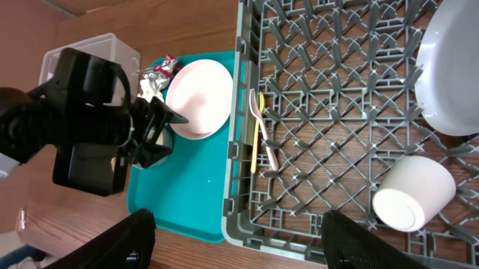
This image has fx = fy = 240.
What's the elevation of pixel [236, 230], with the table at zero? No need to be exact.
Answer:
3 in.
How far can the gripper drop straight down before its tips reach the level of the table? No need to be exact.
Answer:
15 in.
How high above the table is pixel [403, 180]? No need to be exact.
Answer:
4 in.
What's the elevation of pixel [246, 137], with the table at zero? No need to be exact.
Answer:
2 in.
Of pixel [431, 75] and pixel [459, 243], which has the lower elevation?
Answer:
Pixel [459, 243].
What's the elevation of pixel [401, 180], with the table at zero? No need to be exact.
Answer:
4 in.
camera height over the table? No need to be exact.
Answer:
18 in.
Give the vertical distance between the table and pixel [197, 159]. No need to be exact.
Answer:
0 in.
